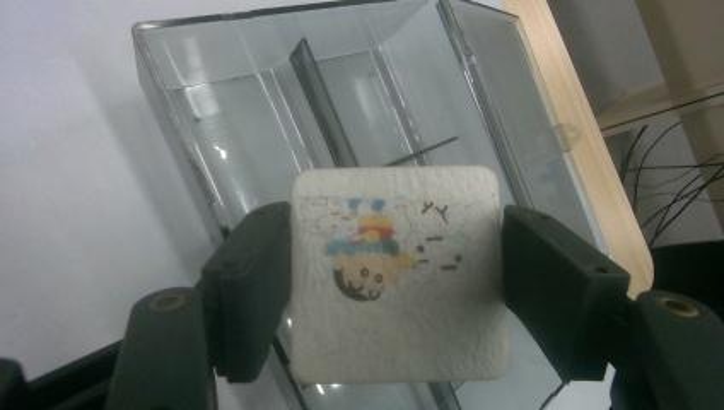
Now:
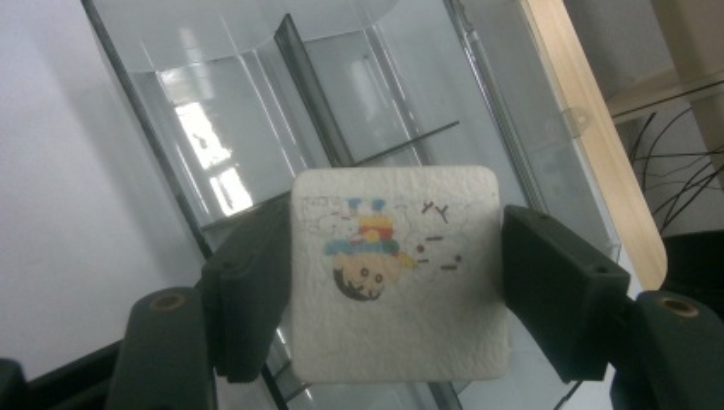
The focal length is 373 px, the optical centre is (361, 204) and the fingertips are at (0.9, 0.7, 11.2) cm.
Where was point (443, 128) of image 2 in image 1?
[442, 144]
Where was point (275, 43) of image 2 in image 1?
[290, 63]
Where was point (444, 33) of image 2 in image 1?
[444, 54]
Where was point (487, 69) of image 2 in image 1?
[484, 90]
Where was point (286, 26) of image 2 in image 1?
[301, 48]
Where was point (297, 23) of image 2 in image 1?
[312, 45]
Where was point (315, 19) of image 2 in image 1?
[327, 42]
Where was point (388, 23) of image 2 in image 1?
[392, 44]
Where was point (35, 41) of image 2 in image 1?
[76, 61]
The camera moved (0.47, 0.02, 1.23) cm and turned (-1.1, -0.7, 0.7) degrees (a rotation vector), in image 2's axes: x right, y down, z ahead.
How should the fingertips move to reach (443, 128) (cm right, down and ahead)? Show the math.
Same point in image 1: (442, 144)
Lens distortion: small
With the camera's turn undone = (442, 144) rotated by (1.1, 0.7, -0.7) degrees = (446, 135)
Shift in y = 135 − 128 = 7 px, too small to triangulate
Depth by eye ≈ 17.9 cm
Right of the camera = (x − centre x) × depth ÷ focal length = (443 − 361) × 17.9 ÷ 373 = 3.9 cm
Down from the camera = (y − centre y) × depth ÷ focal length = (128 − 204) × 17.9 ÷ 373 = -3.6 cm
From the fingertips = (right, down, depth) − fingertips = (3.9, -3.6, 17.9) − (0.9, 0.7, 11.2) = (3.0, -4.3, 6.7) cm
Would the fingertips close on that exact spot? no
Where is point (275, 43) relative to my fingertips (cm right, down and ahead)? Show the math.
Same point in image 1: (290, 63)
Lens distortion: small
With the camera's turn undone = (290, 63) rotated by (1.1, 0.7, -0.7) degrees = (292, 56)
Shift in x = 292 − 275 = 17 px
Pixels from centre = 292 − 361 = -69 px
Depth = (focal length × move right − pixels from centre × move ahead) ÷ shift = (373 × 0.47 − (-69) × 1.23) ÷ 17 = (175.31 − (-84.87)) ÷ 17 = 260.18 ÷ 17 = 15.3 cm
Right of the camera = (x − centre x) × depth ÷ focal length = (275 − 361) × 15.3 ÷ 373 = -3.5 cm
Down from the camera = (y − centre y) × depth ÷ focal length = (43 − 204) × 15.3 ÷ 373 = -6.6 cm
From the fingertips = (right, down, depth) − fingertips = (-3.5, -6.6, 15.3) − (0.9, 0.7, 11.2) = (-4.4, -7.3, 4.1) cm
Would the fingertips close on that exact spot? no
